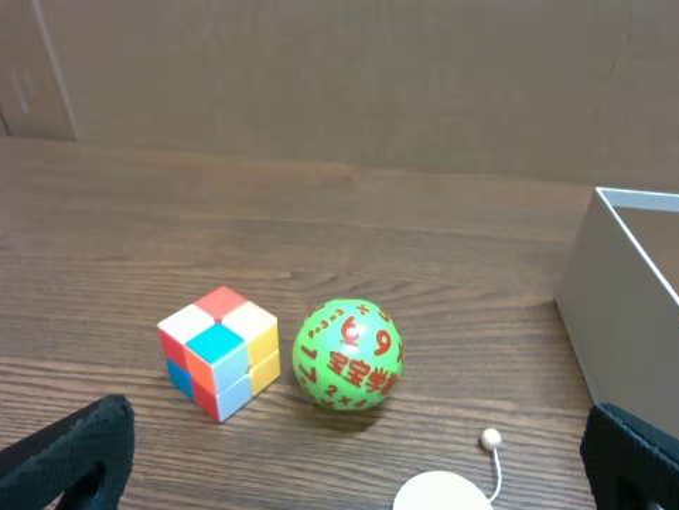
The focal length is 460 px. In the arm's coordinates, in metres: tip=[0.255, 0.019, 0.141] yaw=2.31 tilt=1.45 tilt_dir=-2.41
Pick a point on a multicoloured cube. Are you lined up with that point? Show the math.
Multicoloured cube: pixel (221, 333)
Spot straight below the gripper: below the picture
Offset right in the picture ≈ -0.073 m
Offset up in the picture ≈ 0.133 m
Picture right, in the arm's axes = (cos(yaw), sin(yaw)) = (cos(2.31), sin(2.31)) = (-0.674, 0.739)
Picture up, in the arm's axes = (-sin(yaw), cos(yaw)) = (-0.739, -0.674)
Move = offset right * picture right + offset up * picture up = -0.073 * (-0.674, 0.739) + 0.133 * (-0.739, -0.674) = (-0.049, -0.144) m
Target = tip + move = (0.255, 0.019) + (-0.049, -0.144) = (0.206, -0.125) m
Distance to move = sqrt((-0.049)^2 + (-0.144)^2) = 0.152 m
Lined up (within 0.02 m)? 0.152 >= 0.02, so no
